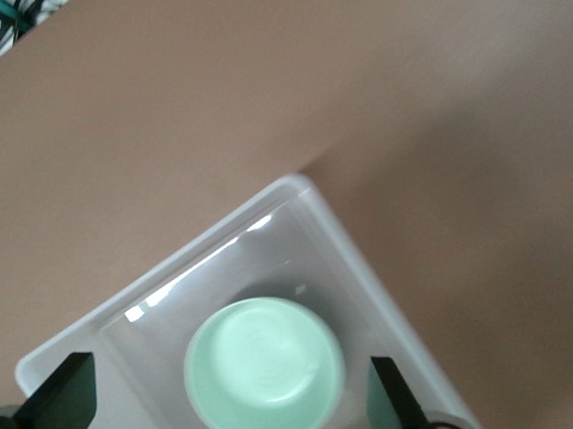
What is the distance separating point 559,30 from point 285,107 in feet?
0.766

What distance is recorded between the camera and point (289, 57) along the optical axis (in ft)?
1.296

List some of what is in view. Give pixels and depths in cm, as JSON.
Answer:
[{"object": "bowl", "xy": [265, 371], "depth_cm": 40.7}]

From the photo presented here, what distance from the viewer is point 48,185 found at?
1.327 feet

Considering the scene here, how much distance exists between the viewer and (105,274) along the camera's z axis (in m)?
0.406

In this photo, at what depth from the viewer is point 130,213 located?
40.3 centimetres

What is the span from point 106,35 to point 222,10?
0.105m

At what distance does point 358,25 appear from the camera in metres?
0.392

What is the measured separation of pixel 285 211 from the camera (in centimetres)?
40.0

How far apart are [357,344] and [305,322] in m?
0.049

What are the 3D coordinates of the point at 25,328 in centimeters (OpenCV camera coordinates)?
(-23.8, 10.4, 40.9)

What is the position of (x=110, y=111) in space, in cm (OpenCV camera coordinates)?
(-15.6, -9.2, 40.1)

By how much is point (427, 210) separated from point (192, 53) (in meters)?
0.243

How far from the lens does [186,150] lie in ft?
1.313

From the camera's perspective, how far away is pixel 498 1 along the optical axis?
389 mm
